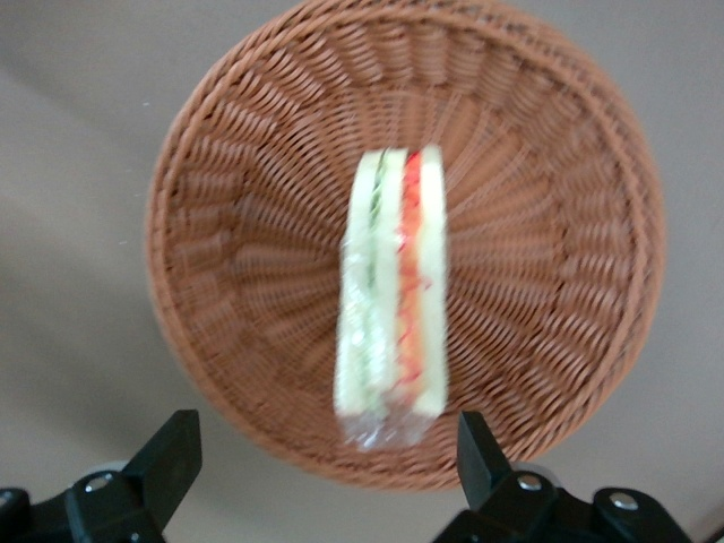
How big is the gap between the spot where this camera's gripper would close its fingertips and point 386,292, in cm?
6.9

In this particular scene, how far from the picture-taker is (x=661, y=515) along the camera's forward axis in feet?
0.30

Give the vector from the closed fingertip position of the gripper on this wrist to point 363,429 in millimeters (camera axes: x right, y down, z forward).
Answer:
(11, 16, 33)

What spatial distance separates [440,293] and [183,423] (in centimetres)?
12.5

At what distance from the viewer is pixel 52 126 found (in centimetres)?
30.1

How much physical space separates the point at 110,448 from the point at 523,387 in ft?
1.10

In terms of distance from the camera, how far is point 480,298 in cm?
29.2

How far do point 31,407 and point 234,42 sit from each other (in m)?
0.34

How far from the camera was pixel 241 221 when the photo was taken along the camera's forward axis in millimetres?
295

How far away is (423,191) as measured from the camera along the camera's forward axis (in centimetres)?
23.4

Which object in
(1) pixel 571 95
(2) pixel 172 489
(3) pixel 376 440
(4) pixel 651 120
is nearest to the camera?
(2) pixel 172 489

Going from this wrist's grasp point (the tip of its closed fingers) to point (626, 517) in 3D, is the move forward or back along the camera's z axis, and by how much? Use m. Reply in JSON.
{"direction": "back", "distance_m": 0.073}

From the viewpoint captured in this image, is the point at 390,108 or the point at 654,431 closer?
the point at 390,108

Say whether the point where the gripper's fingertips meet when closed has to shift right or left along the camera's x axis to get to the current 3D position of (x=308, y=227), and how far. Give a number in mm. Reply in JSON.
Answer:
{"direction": "left", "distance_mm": 25}

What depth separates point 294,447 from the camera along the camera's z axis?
0.29 m

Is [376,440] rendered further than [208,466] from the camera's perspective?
No

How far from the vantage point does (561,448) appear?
0.32m

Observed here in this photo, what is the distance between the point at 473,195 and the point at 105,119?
252 mm

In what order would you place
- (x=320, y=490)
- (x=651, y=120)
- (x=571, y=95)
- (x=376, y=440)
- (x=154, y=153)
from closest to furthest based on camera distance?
(x=376, y=440), (x=571, y=95), (x=651, y=120), (x=154, y=153), (x=320, y=490)

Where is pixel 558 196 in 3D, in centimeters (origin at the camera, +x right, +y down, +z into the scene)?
(11.8, -5.0, 26.8)

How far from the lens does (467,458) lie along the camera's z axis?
132 millimetres

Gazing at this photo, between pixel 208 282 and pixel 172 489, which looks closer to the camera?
pixel 172 489

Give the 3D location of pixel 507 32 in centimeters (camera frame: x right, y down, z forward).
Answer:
(7.0, -12.0, 21.3)

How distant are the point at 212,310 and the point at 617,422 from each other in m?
0.30

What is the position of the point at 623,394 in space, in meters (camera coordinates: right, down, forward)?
(0.183, 0.083, 0.308)

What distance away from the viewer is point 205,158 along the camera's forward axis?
0.849 feet

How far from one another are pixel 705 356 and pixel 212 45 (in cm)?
38.6
